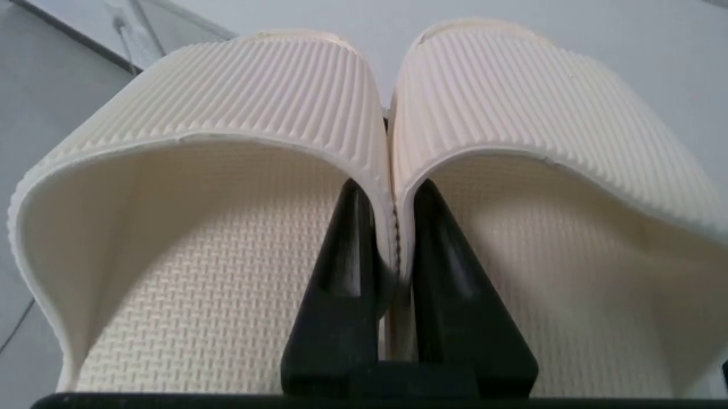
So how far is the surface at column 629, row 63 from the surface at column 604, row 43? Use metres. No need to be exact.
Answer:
0.03
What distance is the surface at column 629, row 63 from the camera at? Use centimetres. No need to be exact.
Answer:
34
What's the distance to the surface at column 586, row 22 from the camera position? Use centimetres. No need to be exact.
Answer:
35
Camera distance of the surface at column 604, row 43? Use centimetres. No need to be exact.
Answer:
34
